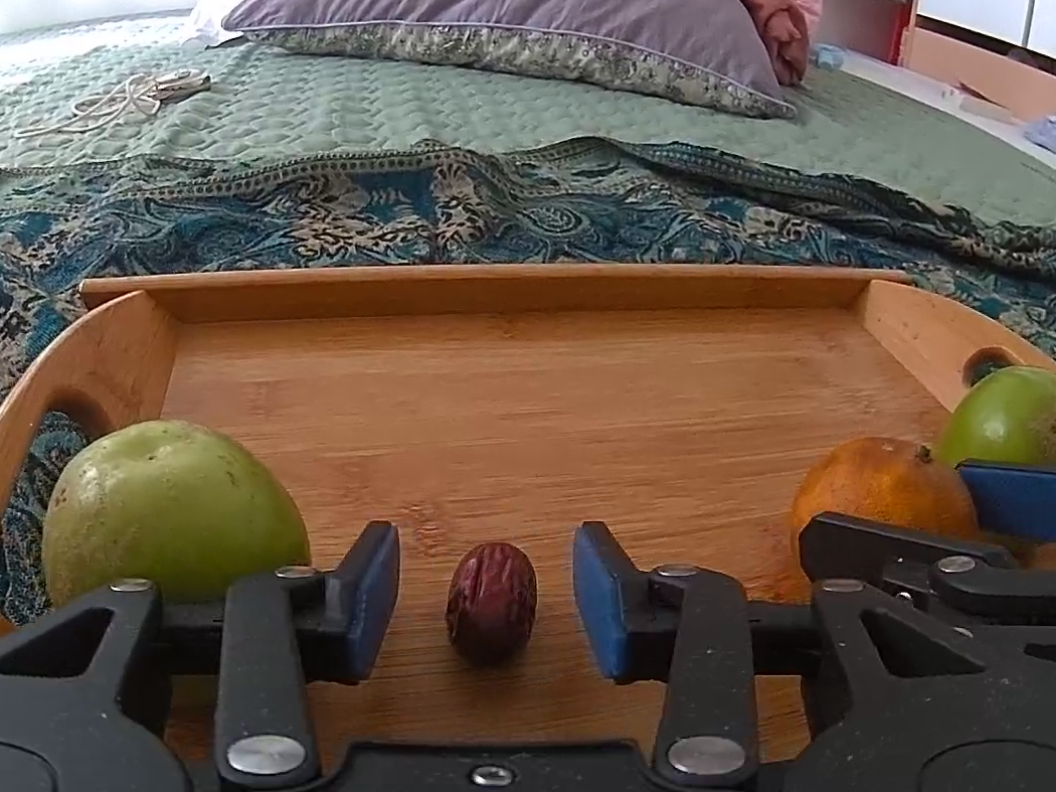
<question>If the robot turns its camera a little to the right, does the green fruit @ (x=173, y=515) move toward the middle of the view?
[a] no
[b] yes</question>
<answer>a</answer>
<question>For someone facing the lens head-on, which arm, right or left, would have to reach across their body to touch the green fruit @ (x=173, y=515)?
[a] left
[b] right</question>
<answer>a</answer>
